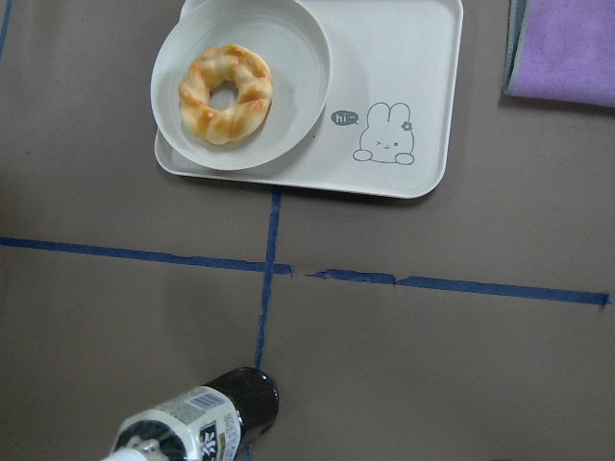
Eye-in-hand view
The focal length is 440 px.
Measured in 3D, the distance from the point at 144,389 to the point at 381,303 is 26 cm.
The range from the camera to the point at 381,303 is 42 cm.
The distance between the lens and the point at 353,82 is 46 cm.
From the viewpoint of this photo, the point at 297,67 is 47 cm away.
